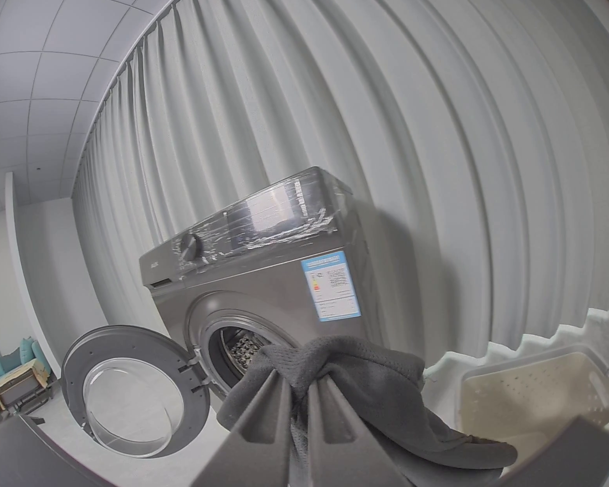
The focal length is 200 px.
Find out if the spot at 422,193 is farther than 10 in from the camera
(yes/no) yes
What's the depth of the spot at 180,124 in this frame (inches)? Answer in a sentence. The spot at 180,124 appears at a camera distance of 40.4 in.
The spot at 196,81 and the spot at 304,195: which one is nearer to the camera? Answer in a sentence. In the depth comparison of the spot at 196,81 and the spot at 304,195, the closer one is the spot at 304,195.
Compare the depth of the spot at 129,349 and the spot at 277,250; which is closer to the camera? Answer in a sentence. In this photo, of the spot at 129,349 and the spot at 277,250, the one closer to the camera is the spot at 277,250.
